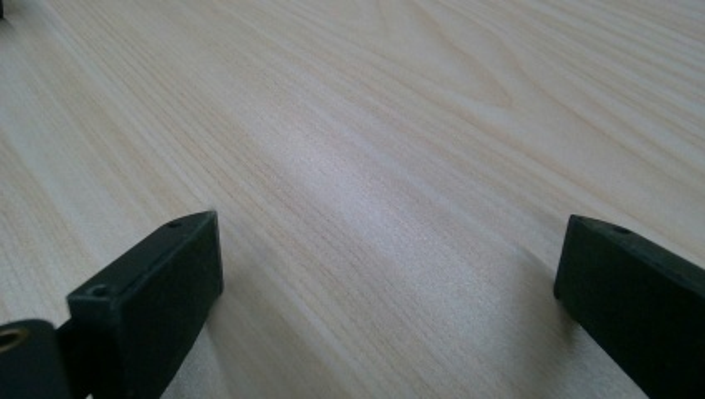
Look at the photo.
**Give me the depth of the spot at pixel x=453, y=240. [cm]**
Its depth is about 10.6 centimetres.

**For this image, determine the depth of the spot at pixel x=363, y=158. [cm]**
It's roughly 11.9 centimetres from the lens.

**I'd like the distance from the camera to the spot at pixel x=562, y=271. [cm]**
It's roughly 8.7 centimetres from the lens.

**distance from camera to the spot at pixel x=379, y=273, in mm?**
Approximately 101 millimetres.

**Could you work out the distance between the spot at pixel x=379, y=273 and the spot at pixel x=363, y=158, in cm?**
Straight line: 3.8 centimetres.

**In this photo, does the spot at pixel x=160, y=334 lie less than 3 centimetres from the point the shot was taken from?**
No

